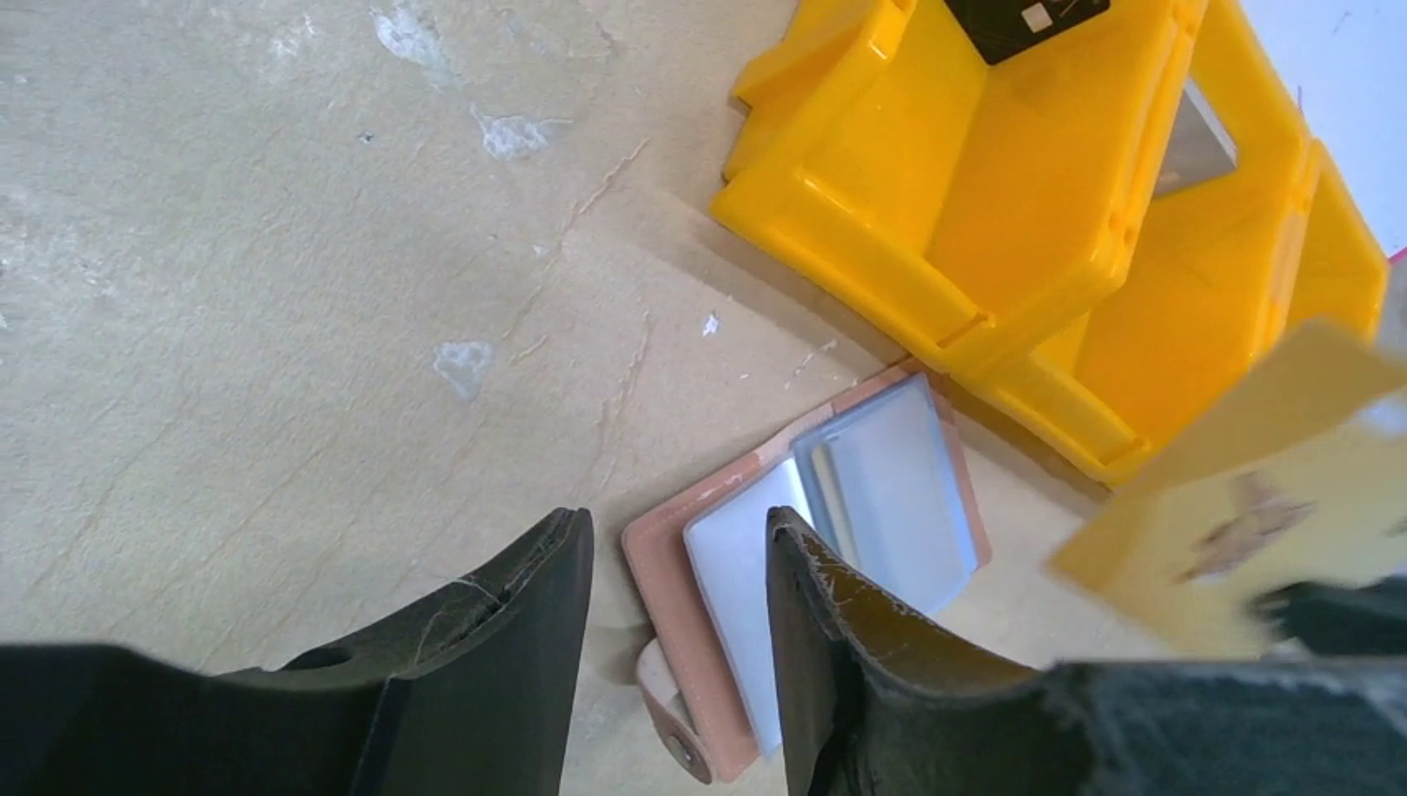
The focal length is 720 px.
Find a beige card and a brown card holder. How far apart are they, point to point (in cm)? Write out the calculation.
Beige card: pixel (1263, 506), depth ~ 16.2 cm
Brown card holder: pixel (681, 667), depth ~ 24.1 cm
Gap in the image plane ~ 15.2 cm
Depth gap = 24.1 - 16.2 = 7.9 cm
Total distance = sqrt(gap in the image plane**2 + depth gap**2) = sqrt(15.2**2 + 7.9**2) = 17.1 cm
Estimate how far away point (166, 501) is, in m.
0.171
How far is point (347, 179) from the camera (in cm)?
18.8
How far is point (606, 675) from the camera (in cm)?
23.4
